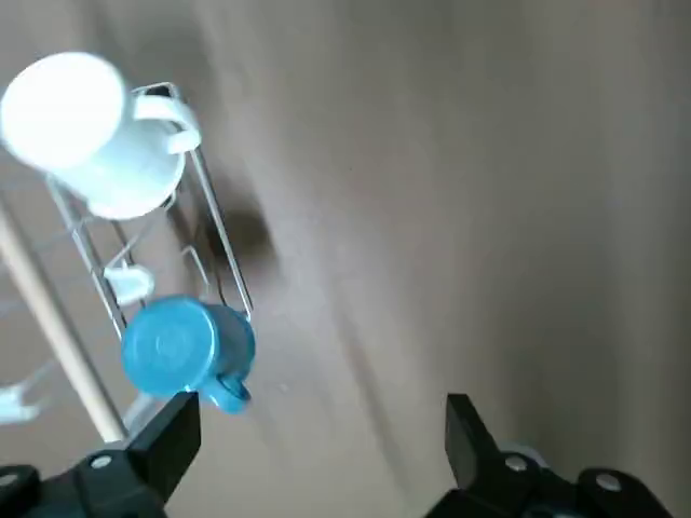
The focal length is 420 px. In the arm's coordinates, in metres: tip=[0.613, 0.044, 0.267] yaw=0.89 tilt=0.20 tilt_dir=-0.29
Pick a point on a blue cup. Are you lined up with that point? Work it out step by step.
Blue cup: pixel (187, 346)
Going straight down, the gripper lands at: (321, 234)
Gap right in the picture: about -0.088 m
Gap up in the picture: about -0.035 m
Picture right, in the arm's axes = (cos(yaw), sin(yaw)) = (cos(0.89), sin(0.89)) = (0.629, 0.777)
Picture up, in the arm's axes = (-sin(yaw), cos(yaw)) = (-0.777, 0.629)
Move = gap right * picture right + gap up * picture up = -0.088 * (0.629, 0.777) + (-0.035) * (-0.777, 0.629) = (-0.028, -0.090) m
Target = tip + move = (0.613, 0.044) + (-0.028, -0.090) = (0.585, -0.046) m
Distance to move = sqrt((-0.028)^2 + (-0.090)^2) = 0.094 m
Lined up (within 0.02 m)? 0.094 >= 0.02, so no
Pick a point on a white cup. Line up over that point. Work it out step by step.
White cup: pixel (103, 135)
Going straight down, the gripper lands at: (321, 234)
Gap right in the picture: about -0.109 m
Gap up in the picture: about 0.095 m
Picture right, in the arm's axes = (cos(yaw), sin(yaw)) = (cos(0.89), sin(0.89)) = (0.629, 0.777)
Picture up, in the arm's axes = (-sin(yaw), cos(yaw)) = (-0.777, 0.629)
Move = gap right * picture right + gap up * picture up = -0.109 * (0.629, 0.777) + 0.095 * (-0.777, 0.629) = (-0.142, -0.025) m
Target = tip + move = (0.613, 0.044) + (-0.142, -0.025) = (0.471, 0.019) m
Distance to move = sqrt((-0.142)^2 + (-0.025)^2) = 0.144 m
Lined up already (within 0.02 m)? 0.144 >= 0.02, so no
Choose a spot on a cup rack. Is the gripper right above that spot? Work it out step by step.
Cup rack: pixel (219, 232)
Going straight down, the gripper lands at: (321, 234)
Gap right in the picture: about -0.097 m
Gap up in the picture: about 0.004 m
Picture right, in the arm's axes = (cos(yaw), sin(yaw)) = (cos(0.89), sin(0.89)) = (0.629, 0.777)
Picture up, in the arm's axes = (-sin(yaw), cos(yaw)) = (-0.777, 0.629)
Move = gap right * picture right + gap up * picture up = -0.097 * (0.629, 0.777) + 0.004 * (-0.777, 0.629) = (-0.064, -0.073) m
Target = tip + move = (0.613, 0.044) + (-0.064, -0.073) = (0.549, -0.029) m
Distance to move = sqrt((-0.064)^2 + (-0.073)^2) = 0.097 m
Lined up (within 0.02 m)? 0.097 >= 0.02, so no
